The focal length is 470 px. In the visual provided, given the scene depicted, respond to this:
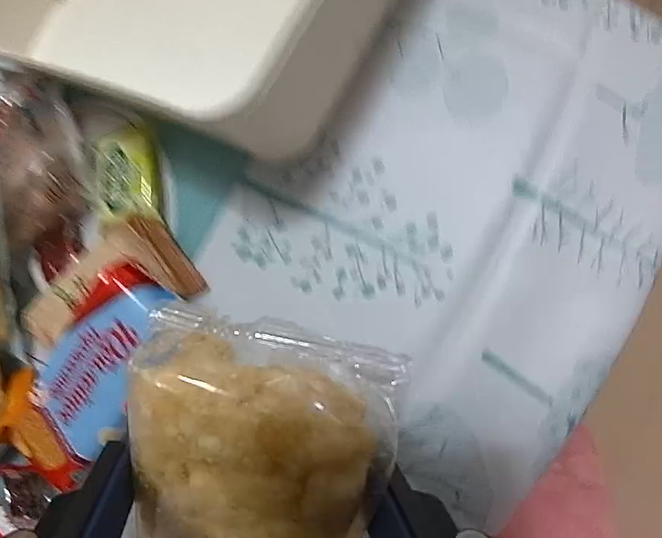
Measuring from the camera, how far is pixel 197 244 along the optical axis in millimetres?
261

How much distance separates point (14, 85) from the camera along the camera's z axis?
26.9cm

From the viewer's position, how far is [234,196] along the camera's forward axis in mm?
258

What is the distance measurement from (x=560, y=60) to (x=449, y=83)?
67 millimetres

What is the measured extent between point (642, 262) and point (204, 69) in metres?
0.271

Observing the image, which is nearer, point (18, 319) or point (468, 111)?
point (468, 111)

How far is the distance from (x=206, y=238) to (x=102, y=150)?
0.095m

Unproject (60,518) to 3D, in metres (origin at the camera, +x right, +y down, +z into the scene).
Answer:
(-0.049, 0.046, 0.067)

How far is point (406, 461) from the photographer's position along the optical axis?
0.712 ft

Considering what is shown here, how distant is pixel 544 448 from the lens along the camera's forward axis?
0.656 feet

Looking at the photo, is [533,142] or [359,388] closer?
[359,388]

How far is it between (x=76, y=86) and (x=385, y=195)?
9.98 inches

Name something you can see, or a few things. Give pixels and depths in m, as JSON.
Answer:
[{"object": "pale cloth", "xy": [511, 185], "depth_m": 0.219}, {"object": "red-and-blue biscuit pack", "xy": [91, 384], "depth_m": 0.218}, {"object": "golden puffed-rice cake", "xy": [251, 460], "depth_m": 0.091}]

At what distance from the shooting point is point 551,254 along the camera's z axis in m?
0.210

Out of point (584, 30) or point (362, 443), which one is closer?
point (362, 443)

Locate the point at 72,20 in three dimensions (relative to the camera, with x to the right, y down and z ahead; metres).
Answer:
(-0.206, -0.224, 0.316)

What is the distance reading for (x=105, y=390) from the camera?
21.7 cm

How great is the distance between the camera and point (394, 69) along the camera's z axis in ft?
0.792
